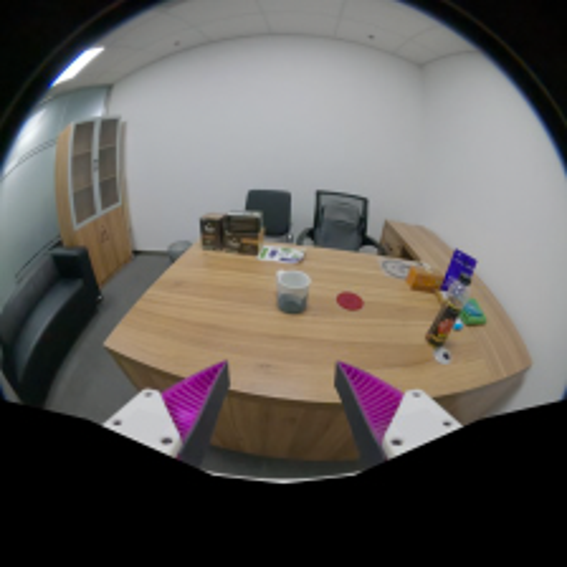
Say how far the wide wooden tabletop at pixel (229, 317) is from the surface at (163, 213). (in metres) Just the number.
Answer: 2.15
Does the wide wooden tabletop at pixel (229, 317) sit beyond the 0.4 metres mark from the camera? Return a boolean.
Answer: True
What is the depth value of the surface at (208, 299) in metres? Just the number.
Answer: 0.66
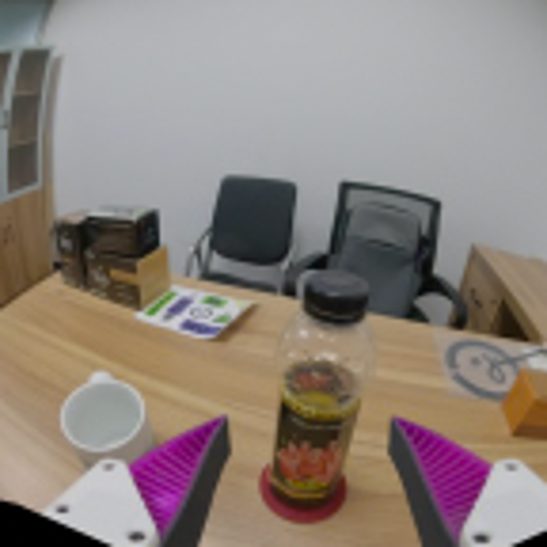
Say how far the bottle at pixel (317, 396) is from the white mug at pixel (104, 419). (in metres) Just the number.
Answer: 0.25
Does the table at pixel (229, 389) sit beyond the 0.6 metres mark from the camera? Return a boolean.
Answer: False
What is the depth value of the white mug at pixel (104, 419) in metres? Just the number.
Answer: 0.30
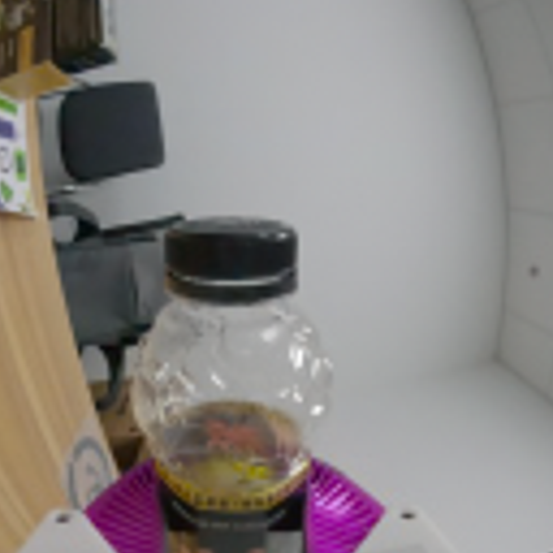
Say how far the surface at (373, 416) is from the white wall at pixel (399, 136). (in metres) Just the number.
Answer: 1.38
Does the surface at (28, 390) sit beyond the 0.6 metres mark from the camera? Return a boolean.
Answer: False
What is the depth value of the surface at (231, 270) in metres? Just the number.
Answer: 0.09
